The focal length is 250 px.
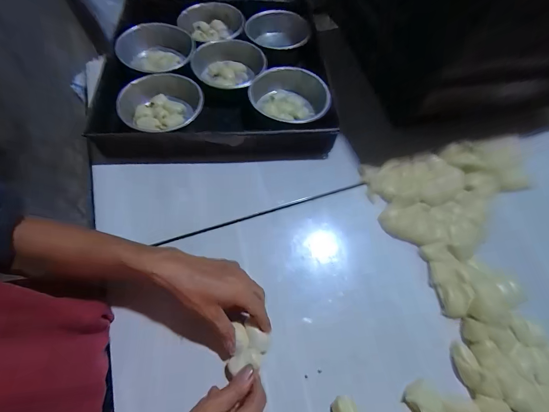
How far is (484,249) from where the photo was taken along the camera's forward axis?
2.162 feet

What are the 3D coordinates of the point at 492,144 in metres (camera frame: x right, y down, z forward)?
(0.449, -0.126, 0.522)

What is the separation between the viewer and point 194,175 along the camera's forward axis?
0.60 meters

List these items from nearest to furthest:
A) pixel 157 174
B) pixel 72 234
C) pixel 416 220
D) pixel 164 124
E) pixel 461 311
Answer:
1. pixel 72 234
2. pixel 461 311
3. pixel 416 220
4. pixel 164 124
5. pixel 157 174

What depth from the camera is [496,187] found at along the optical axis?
1.618ft

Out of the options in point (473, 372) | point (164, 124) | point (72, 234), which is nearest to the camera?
point (72, 234)

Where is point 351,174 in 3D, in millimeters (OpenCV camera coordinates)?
(181, -74, 597)

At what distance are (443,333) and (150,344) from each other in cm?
44.2

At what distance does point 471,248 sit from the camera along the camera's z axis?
0.42 meters

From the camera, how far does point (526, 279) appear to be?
61.7cm

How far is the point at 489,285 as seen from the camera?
0.39 metres

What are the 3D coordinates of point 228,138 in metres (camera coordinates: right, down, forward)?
(-0.084, -0.122, 0.460)

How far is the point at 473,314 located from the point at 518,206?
405 mm

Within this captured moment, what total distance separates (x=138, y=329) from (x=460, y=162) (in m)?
0.65

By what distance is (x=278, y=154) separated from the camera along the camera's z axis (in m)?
0.50

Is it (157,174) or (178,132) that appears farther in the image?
(157,174)

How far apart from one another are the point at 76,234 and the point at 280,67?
480 mm

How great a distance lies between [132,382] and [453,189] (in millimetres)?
617

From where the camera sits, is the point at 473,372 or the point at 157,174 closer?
the point at 473,372

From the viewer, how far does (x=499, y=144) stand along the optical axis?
0.52 metres

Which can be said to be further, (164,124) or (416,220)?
(164,124)

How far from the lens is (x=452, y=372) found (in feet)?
1.17

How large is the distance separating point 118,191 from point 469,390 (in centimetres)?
73.8
